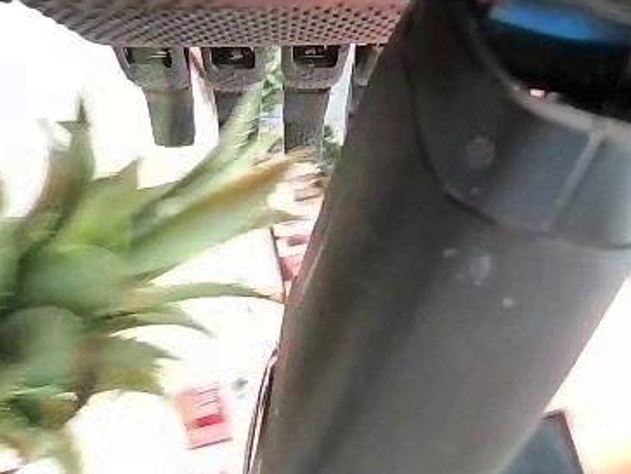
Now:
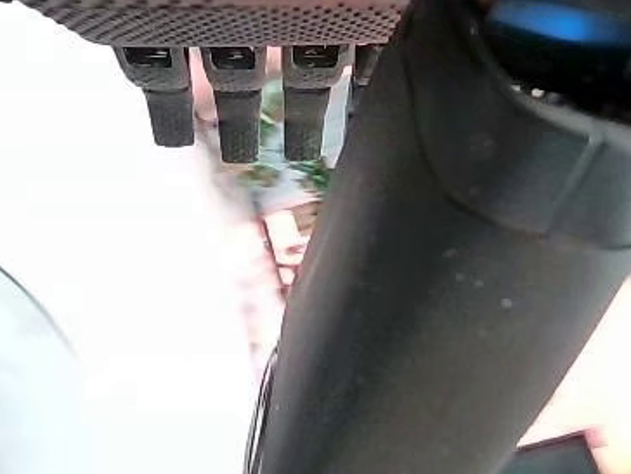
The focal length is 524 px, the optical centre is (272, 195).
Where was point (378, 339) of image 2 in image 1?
on the gripper
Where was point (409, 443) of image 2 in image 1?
on the gripper
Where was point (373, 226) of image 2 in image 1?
on the gripper
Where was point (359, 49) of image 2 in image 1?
on the gripper
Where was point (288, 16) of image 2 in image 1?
on the gripper
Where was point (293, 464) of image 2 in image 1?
on the gripper
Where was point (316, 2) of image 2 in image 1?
on the gripper
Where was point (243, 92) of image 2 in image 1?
on the gripper
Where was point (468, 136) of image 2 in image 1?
on the gripper
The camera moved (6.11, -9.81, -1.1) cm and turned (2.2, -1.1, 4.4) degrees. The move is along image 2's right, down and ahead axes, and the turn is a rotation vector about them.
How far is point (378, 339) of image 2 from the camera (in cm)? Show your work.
In image 1: it moves with the camera, so can't triangulate
Depth ≈ 7.2 cm
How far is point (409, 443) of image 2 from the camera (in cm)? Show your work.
In image 1: it moves with the camera, so can't triangulate
Depth ≈ 7.9 cm
